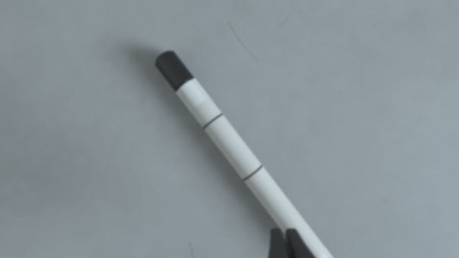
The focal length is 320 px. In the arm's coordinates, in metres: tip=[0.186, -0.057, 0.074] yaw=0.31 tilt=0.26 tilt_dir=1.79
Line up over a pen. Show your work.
Pen: pixel (250, 168)
Where the gripper would land: (269, 219)
Gap right in the image ≈ -0.008 m
Gap up in the image ≈ 0.020 m
Image right, in the arm's axes = (cos(yaw), sin(yaw)) = (cos(0.31), sin(0.31)) = (0.952, 0.305)
Image up, in the arm's axes = (-sin(yaw), cos(yaw)) = (-0.305, 0.952)
Move = gap right × image right + gap up × image up = -0.008 × (0.952, 0.305) + 0.020 × (-0.305, 0.952) = (-0.014, 0.017) m
New position = tip + move = (0.186, -0.057) + (-0.014, 0.017) = (0.172, -0.040) m
Length of the move = √((-0.014)² + 0.017²) = 0.022 m
Lined up to begin with (within 0.02 m)? 0.022 ≥ 0.02, so no
